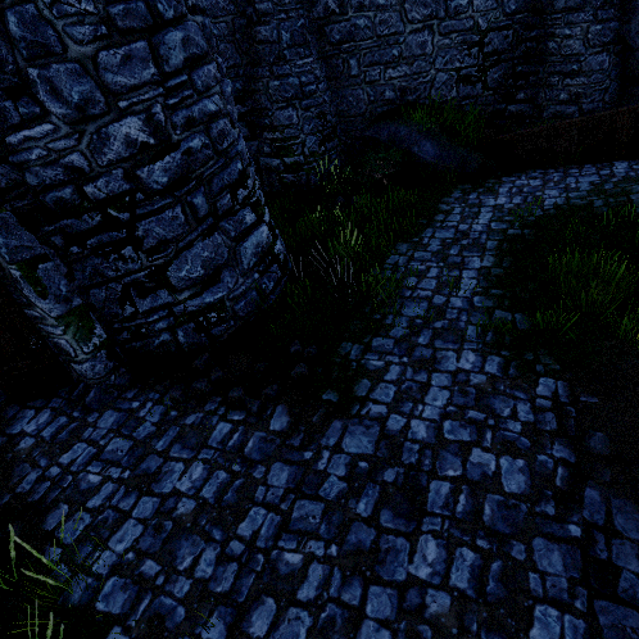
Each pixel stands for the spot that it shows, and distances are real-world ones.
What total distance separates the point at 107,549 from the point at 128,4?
611 cm

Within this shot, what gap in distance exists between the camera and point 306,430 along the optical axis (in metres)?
5.14

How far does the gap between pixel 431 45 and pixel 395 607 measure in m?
13.4

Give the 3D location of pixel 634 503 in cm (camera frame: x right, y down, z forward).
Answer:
(309, 180, 394)

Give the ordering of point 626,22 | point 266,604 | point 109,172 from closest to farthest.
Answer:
point 266,604
point 109,172
point 626,22

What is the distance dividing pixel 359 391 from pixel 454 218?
558cm

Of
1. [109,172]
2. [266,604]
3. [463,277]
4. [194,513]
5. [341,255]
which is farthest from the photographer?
[341,255]

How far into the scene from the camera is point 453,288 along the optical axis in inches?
282

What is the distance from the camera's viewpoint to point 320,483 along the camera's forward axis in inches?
179

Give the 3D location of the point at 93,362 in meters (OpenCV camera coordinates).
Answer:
(-3.25, 0.62, 5.97)

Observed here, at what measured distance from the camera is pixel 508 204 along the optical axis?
9.31 metres

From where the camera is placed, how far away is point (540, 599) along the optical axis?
3347 millimetres

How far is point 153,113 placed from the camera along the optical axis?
211 inches

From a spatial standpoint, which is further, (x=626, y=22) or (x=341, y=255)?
(x=626, y=22)

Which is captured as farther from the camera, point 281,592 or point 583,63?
point 583,63

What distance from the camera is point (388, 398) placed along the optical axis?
5.30 m

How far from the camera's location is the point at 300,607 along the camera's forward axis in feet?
11.9

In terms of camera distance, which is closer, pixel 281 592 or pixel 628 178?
pixel 281 592

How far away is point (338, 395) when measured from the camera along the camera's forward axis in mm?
5486

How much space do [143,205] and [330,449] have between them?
13.4ft

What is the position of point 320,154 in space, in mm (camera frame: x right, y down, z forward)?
(32, -4613, 11556)

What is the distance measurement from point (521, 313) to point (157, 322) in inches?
225

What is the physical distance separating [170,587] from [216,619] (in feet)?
1.95
